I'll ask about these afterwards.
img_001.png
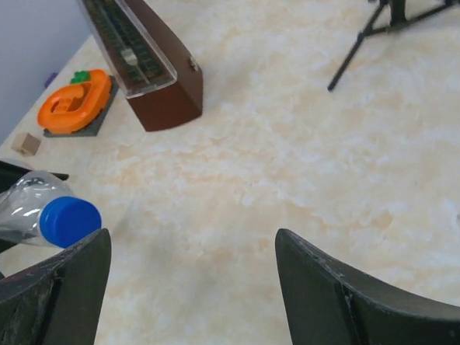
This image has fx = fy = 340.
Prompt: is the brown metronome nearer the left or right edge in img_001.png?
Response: left

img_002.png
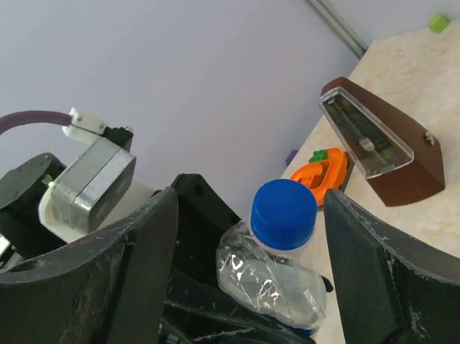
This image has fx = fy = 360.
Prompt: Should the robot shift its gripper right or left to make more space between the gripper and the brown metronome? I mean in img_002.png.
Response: left

